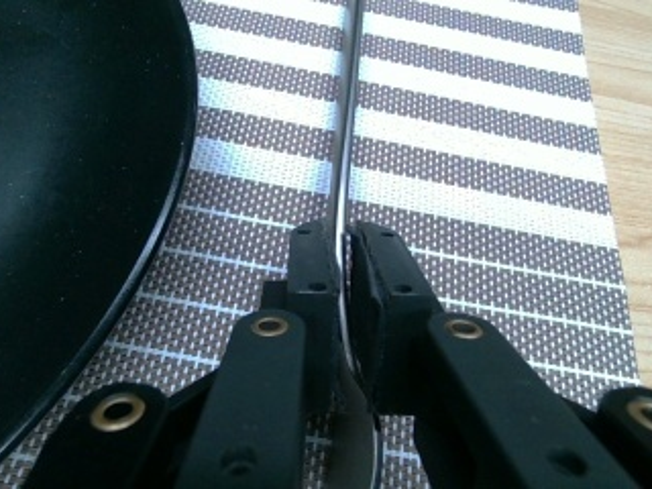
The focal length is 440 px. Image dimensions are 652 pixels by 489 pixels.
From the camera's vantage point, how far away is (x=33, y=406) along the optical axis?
6.8 centimetres

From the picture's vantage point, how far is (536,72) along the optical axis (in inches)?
6.24

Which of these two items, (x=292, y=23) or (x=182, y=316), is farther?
(x=292, y=23)

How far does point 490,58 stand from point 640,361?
4.20 inches

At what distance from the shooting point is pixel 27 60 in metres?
0.117

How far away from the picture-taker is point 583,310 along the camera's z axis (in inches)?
4.78

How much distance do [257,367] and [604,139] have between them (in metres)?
0.145

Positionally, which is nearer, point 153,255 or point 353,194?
point 153,255

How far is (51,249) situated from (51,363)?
3.1cm

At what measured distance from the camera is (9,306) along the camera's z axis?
88mm

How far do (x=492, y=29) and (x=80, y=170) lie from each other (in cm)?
14.8

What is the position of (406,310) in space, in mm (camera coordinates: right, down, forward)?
(13, 11, 74)

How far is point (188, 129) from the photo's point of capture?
95 millimetres

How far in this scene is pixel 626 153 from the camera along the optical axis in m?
0.149

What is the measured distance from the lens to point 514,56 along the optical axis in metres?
0.160

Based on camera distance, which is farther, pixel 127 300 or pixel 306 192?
pixel 306 192

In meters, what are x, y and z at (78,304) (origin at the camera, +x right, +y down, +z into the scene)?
(-0.047, 0.011, 0.081)

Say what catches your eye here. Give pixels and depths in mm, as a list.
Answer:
- striped placemat (485, 153): 139 mm
- metal utensil (343, 123): 131 mm
